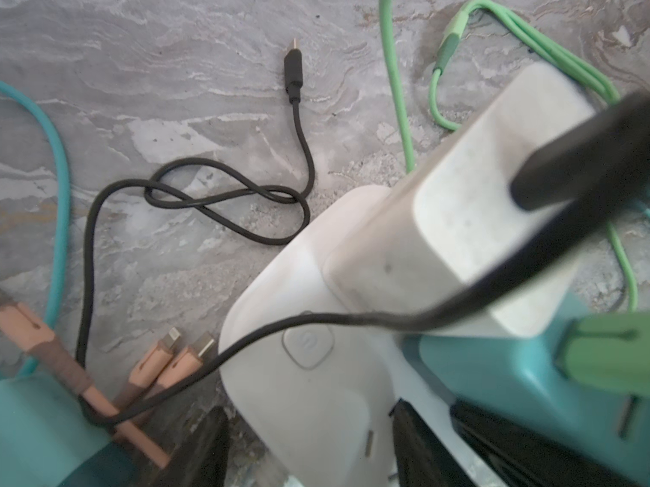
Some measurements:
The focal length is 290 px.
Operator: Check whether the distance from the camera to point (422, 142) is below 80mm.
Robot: nope
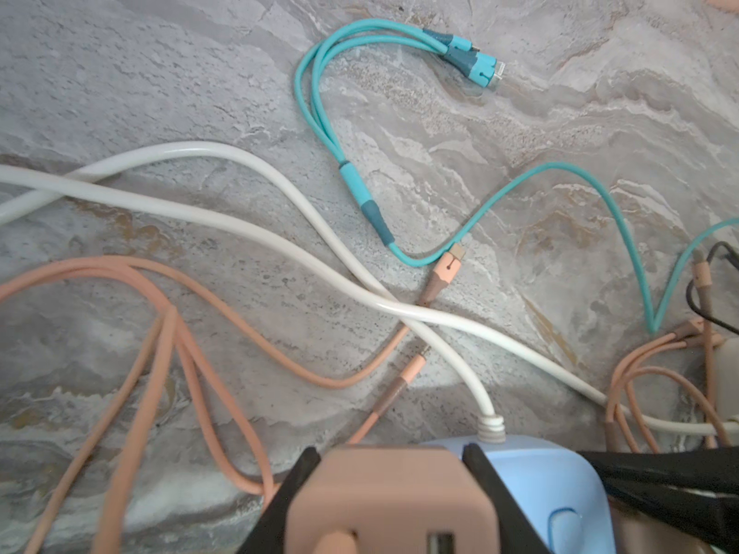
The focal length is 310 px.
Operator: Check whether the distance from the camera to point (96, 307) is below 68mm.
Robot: nope
